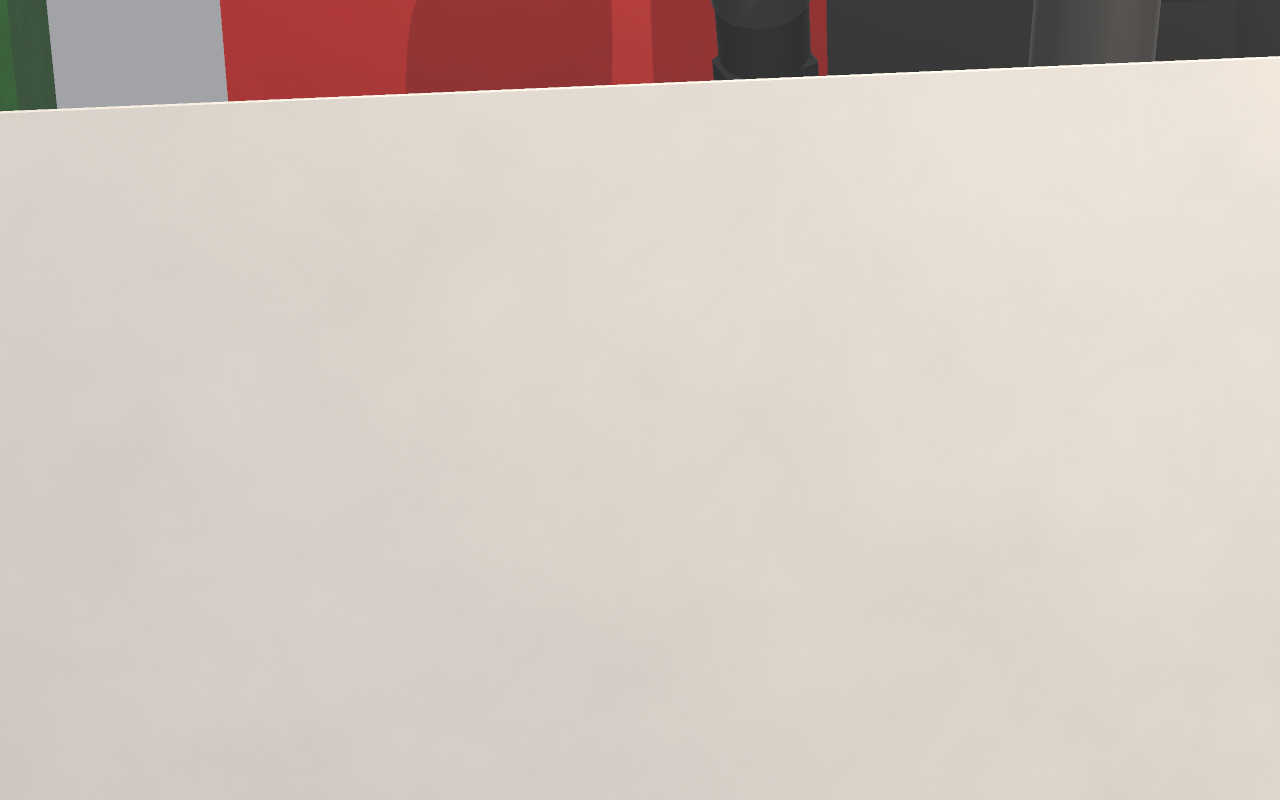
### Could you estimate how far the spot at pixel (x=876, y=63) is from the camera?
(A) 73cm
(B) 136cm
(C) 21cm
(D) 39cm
B

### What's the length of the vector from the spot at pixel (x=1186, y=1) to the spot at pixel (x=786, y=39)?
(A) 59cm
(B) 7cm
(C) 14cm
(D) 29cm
D

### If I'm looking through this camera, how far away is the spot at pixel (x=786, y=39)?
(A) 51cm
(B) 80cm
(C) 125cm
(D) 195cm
C

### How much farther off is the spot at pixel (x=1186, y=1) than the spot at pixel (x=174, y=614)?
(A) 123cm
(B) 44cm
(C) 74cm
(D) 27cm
C

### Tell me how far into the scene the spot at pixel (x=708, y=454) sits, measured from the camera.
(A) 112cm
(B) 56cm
B

